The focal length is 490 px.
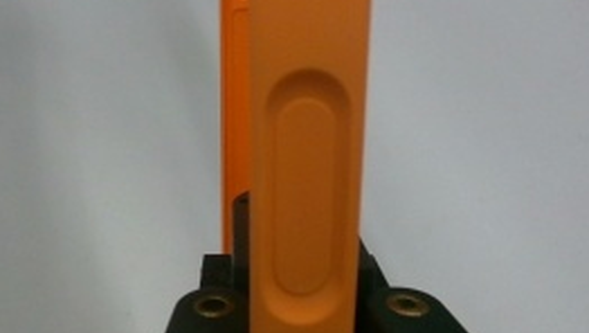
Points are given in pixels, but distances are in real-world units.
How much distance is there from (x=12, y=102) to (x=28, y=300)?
0.360 ft

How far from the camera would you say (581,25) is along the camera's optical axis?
39.9 centimetres

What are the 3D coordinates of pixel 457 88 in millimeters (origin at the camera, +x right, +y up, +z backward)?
(98, 47, -315)

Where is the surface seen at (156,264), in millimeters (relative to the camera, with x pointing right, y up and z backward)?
(-57, -40, -194)

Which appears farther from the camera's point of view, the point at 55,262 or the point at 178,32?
the point at 178,32

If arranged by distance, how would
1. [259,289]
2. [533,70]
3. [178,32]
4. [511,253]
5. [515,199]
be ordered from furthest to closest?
[533,70] → [178,32] → [515,199] → [511,253] → [259,289]

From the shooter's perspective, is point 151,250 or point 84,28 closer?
point 151,250

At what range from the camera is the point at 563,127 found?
0.31m

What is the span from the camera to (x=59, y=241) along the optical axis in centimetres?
19.0

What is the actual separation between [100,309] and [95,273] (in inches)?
0.62

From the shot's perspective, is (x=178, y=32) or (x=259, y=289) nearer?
(x=259, y=289)

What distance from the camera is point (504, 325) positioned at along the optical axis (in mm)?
213

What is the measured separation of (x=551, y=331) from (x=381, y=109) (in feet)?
0.46

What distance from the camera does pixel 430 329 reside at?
6.9 cm

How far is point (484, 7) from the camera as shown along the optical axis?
0.39 meters

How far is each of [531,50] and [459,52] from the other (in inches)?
2.30

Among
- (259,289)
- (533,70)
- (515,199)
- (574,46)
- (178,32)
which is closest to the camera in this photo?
(259,289)

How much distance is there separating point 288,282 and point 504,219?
22.1cm

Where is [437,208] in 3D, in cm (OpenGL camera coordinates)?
(6.9, -2.1, -24.8)

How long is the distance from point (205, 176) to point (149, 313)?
2.86 inches

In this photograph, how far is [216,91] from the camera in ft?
0.88

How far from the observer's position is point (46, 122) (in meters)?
0.23

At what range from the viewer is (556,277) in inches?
9.29
